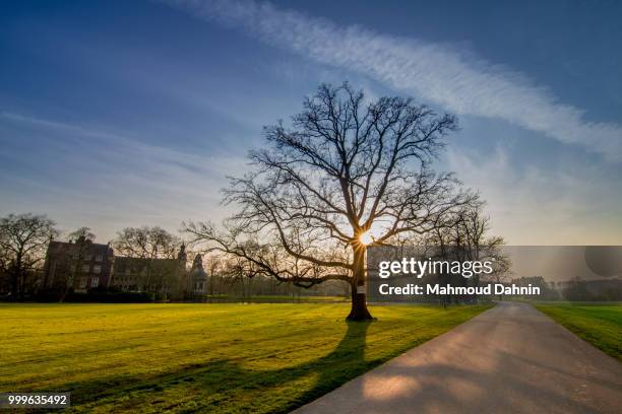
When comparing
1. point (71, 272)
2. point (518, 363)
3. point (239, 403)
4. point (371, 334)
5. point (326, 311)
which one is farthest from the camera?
point (71, 272)

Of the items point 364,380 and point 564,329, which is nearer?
point 364,380

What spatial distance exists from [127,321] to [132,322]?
932mm

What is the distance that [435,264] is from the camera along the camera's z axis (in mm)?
47281

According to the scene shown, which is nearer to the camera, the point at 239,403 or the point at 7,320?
the point at 239,403

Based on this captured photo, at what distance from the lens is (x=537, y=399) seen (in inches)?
237

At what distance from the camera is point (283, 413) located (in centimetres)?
531

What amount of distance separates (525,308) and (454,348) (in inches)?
1522

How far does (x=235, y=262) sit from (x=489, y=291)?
203 ft

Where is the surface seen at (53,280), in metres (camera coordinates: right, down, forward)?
(-48.53, 13.88, 66.00)

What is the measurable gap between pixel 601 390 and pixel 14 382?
452 inches

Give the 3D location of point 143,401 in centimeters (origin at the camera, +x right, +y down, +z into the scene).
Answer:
(-276, 321, 579)

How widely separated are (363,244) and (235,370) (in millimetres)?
15261

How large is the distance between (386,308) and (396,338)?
25.8 meters

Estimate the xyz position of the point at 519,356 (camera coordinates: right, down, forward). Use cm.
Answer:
(599, 430, 1005)

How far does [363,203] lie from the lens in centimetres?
2273

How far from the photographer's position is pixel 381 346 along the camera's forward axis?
1156 centimetres

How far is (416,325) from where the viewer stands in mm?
19156

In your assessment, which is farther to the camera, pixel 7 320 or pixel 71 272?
pixel 71 272

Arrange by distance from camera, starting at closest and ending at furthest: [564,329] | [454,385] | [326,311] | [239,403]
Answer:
1. [239,403]
2. [454,385]
3. [564,329]
4. [326,311]

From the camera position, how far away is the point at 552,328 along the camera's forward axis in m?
18.5

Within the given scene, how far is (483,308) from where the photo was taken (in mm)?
40250

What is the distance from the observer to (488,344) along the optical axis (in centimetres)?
1238
